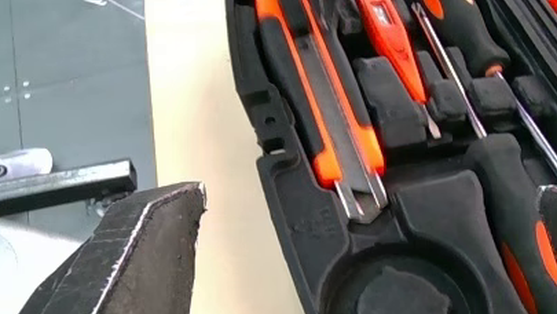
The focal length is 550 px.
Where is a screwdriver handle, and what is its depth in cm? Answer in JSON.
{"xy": [457, 18], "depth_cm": 27.3}
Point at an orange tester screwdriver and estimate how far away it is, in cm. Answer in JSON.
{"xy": [384, 25], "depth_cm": 27.0}
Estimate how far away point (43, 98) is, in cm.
121.0
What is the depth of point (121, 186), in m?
0.980
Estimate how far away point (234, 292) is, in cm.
21.3
